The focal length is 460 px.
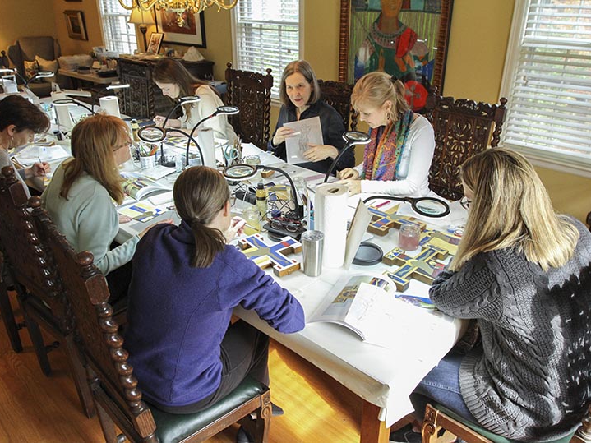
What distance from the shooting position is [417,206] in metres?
2.02

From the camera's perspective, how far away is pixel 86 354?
154 cm

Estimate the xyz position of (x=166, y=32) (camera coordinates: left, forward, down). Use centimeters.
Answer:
(153, 551, -225)

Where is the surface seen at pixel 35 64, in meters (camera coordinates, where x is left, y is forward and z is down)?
(3.88, 6.92, -2.35)

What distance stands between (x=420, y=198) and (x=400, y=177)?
1.13 feet

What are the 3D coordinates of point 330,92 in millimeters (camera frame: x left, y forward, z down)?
(-229, 3003, -835)

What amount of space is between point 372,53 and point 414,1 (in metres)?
0.48

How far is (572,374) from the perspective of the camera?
48.7 inches

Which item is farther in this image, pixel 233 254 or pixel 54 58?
pixel 54 58

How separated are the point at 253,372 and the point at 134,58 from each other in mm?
4869

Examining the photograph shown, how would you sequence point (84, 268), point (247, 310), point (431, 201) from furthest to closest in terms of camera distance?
1. point (431, 201)
2. point (247, 310)
3. point (84, 268)

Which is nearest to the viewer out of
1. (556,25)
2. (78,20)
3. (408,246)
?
(408,246)

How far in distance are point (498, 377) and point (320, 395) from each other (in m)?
0.90

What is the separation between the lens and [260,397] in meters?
1.50

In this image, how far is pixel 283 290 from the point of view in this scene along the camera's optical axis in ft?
4.39

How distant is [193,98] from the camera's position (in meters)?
2.50

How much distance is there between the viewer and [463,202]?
2094 millimetres

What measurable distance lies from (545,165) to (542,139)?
0.55 feet

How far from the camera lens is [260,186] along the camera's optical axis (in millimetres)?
2070

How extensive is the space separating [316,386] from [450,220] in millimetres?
937

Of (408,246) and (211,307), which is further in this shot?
(408,246)

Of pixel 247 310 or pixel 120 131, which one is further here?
pixel 120 131

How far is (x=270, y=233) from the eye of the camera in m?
1.84
